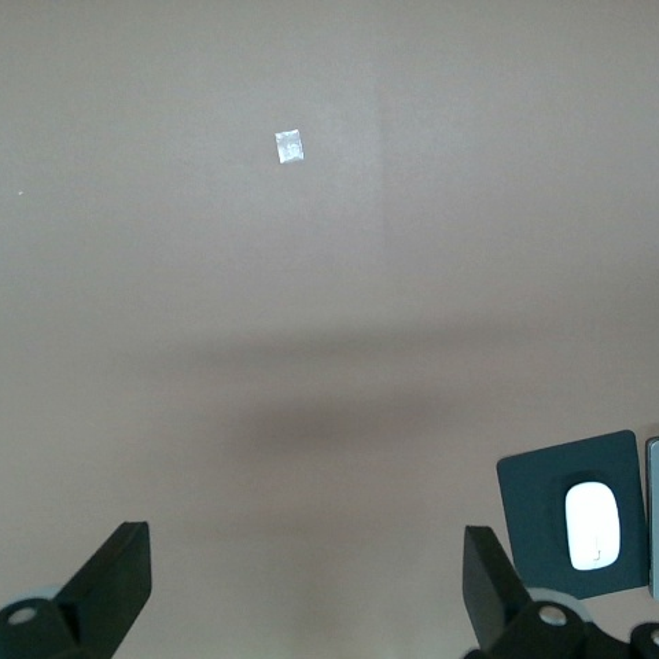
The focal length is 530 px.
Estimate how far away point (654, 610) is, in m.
0.654
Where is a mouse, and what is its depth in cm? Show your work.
Location: (592, 508)
Opposite edges: (568, 528), (620, 523)
Size in the image = √((620 - 568)² + (528 - 523)²) = 52 px
Physical size ≈ 6.0 cm
Depth = focal length · physical size / size in the image = 530 · 6.0 / 52 = 61.2 cm
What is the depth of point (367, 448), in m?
0.604
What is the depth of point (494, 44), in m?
0.520
